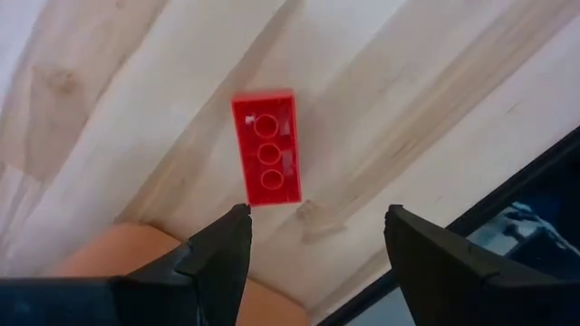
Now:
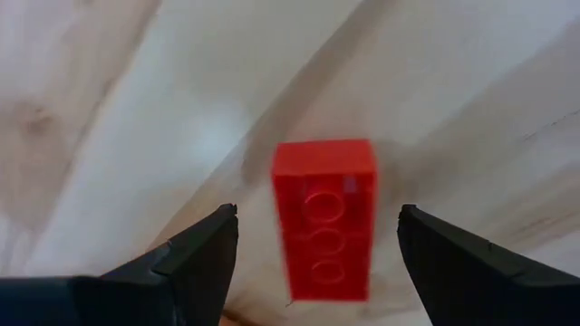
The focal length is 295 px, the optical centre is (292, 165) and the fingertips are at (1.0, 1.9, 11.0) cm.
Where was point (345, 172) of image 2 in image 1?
[279, 97]
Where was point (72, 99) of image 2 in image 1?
[96, 67]
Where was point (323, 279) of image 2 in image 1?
[269, 185]
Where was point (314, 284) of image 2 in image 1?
[264, 190]
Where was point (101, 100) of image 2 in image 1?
[116, 69]
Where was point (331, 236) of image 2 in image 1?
[271, 149]
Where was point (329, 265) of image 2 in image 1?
[272, 173]
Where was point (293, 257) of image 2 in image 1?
[248, 168]
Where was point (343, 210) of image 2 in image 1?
[278, 128]
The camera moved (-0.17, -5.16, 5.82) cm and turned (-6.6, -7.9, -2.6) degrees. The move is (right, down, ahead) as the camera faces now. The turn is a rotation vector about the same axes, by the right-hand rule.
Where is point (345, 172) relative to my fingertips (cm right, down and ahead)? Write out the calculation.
Same point in image 1: (279, 97)
Lens distortion: small
With the camera's turn undone = (279, 97) rotated by (6.6, 7.9, 2.6) degrees = (324, 60)
Shift in y = 60 - 172 = -112 px
Pixels from centre = 60 - 165 = -105 px
Depth = (focal length * move down - pixels from centre * move ahead) / shift = (295 * (-5.16) - (-105) * 5.82) / (-112) = (-1522.2 - (-611.1)) / (-112) = -911.1 / (-112) = 8.1 cm
Right of the camera = (x - centre x) * depth / focal length = (345 - 292) * 8.1 / 295 = 1.5 cm
Down from the camera = (y - centre y) * depth / focal length = (172 - 165) * 8.1 / 295 = 0.2 cm
Offset = (right, down, depth) - fingertips = (1.5, 0.2, 8.1) - (1.0, 1.9, 11.0) = (0.5, -1.7, -2.9) cm
Would the fingertips close on that exact spot? no
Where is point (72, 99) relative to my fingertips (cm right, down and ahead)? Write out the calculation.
Same point in image 1: (96, 67)
Lens distortion: small
With the camera's turn undone = (96, 67) rotated by (6.6, 7.9, 2.6) degrees = (148, 29)
Shift in x = 148 - 72 = 76 px
Pixels from centre = 148 - 292 = -144 px
Depth = (focal length * move right - pixels from centre * move ahead) / shift = (295 * (-0.17) - (-144) * 5.82) / 76 = (-50.15 - (-838.08)) / 76 = 787.93 / 76 = 10.4 cm
Right of the camera ≈ -7.9 cm
Down from the camera ≈ -2.4 cm
Offset = (right, down, depth) - fingertips = (-7.9, -2.4, 10.4) - (1.0, 1.9, 11.0) = (-8.9, -4.3, -0.6) cm
Would the fingertips close on that exact spot? no
